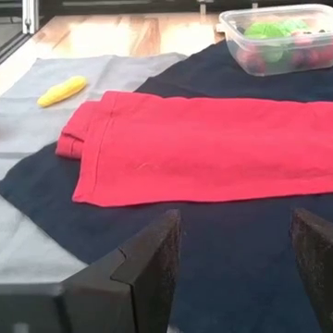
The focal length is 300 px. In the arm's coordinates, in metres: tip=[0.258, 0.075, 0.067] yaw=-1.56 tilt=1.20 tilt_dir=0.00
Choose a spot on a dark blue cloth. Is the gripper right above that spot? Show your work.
Dark blue cloth: pixel (245, 254)
Spot straight below the gripper: (224, 312)
Offset right in the image ≈ 0.015 m
Offset up in the image ≈ 0.037 m
Image right, in the arm's axes = (cos(yaw), sin(yaw)) = (cos(-1.56), sin(-1.56)) = (0.011, -1.000)
Image up, in the arm's axes = (-sin(yaw), cos(yaw)) = (1.000, 0.011)
Move = offset right · image right + offset up · image up = 0.015 · (0.011, -1.000) + 0.037 · (1.000, 0.011) = (0.037, -0.015) m
Target = tip + move = (0.258, 0.075) + (0.037, -0.015) = (0.295, 0.060) m
Distance to move = √(0.037² + (-0.015)²) = 0.040 m
Lined up (within 0.02 m)? 0.040 ≥ 0.02, so no
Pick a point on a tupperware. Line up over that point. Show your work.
Tupperware: pixel (289, 37)
Spot straight below the gripper: (224, 312)
Offset right in the image ≈ 0.087 m
Offset up in the image ≈ 0.299 m
Image right, in the arm's axes = (cos(yaw), sin(yaw)) = (cos(-1.56), sin(-1.56)) = (0.011, -1.000)
Image up, in the arm's axes = (-sin(yaw), cos(yaw)) = (1.000, 0.011)
Move = offset right · image right + offset up · image up = 0.087 · (0.011, -1.000) + 0.299 · (1.000, 0.011) = (0.300, -0.084) m
Target = tip + move = (0.258, 0.075) + (0.300, -0.084) = (0.558, -0.009) m
Distance to move = √(0.300² + (-0.084)²) = 0.312 m
Lined up before the move (within 0.02 m)? 0.312 ≥ 0.02, so no
